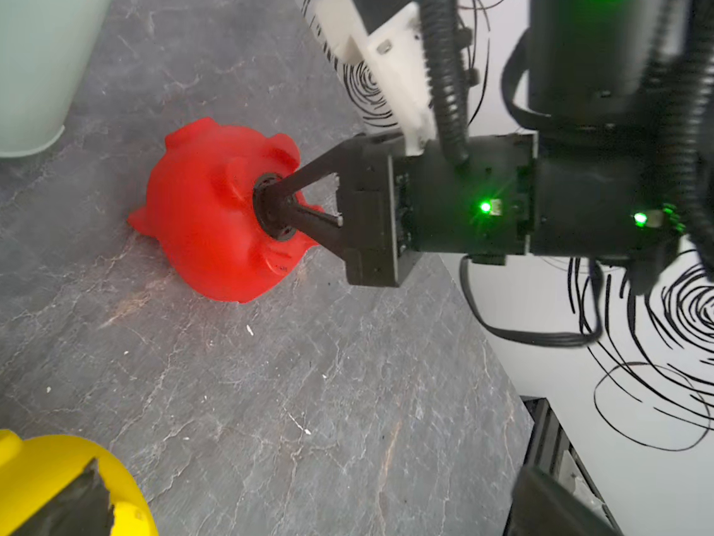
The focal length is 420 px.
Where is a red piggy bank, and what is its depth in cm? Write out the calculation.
Pixel: (196, 215)
Opposite edges: (167, 136), (293, 267)
Apparent size = sqrt((293 - 167)**2 + (267 - 136)**2) = 182 px
Real size ~ 11.8 cm
Distance from the camera = focal length * real size / apparent size = 420 * 11.8 / 182 = 27.2 cm
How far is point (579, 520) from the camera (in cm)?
7.4
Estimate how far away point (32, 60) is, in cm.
20.6
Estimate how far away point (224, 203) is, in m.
0.25
